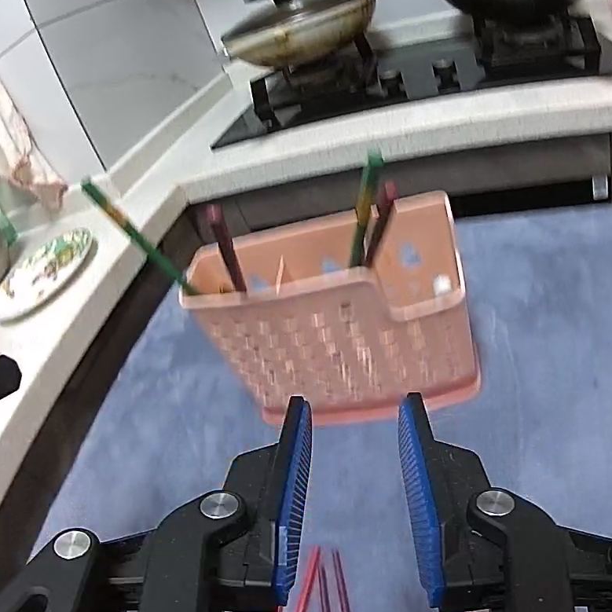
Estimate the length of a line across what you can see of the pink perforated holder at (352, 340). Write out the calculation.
Physical span: about 17.5 cm
Edges: (219, 349), (464, 293)
Span in the image = sqrt((464 - 219)^2 + (349 - 293)^2) = 251 px
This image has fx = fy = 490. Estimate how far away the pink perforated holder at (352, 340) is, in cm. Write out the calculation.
Depth = focal length * physical span / span in the image = 490 * 17.5 / 251 = 34.2 cm
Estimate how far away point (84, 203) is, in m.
0.809
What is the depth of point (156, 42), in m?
0.913
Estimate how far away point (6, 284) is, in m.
0.647
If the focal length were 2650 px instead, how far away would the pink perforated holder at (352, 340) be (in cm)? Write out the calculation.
Depth = focal length * physical span / span in the image = 2650 * 17.5 / 251 = 184.8 cm
